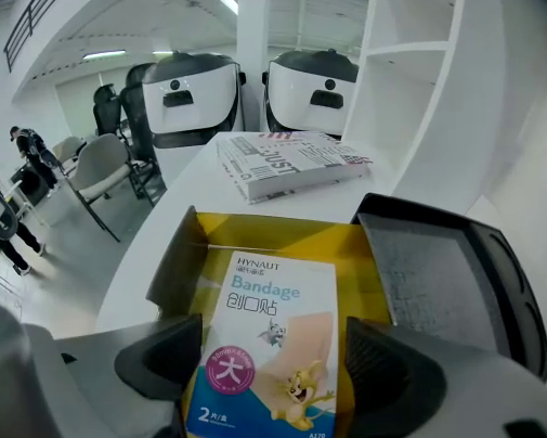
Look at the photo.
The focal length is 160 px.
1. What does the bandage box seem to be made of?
Thin cardboard
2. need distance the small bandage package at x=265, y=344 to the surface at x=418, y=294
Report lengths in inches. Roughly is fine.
4 inches.
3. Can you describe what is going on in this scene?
A gripper is positioned over an open container holding a box of bandages, on or near a white table. Another box with newspaper-style print lies on the table, and two white-and-black machines stand behind it. In the background there are chairs and people in a bright indoor space.
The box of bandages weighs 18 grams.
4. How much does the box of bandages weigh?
18 grams
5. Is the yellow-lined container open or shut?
It is open, with its dark lid swung out to the side.
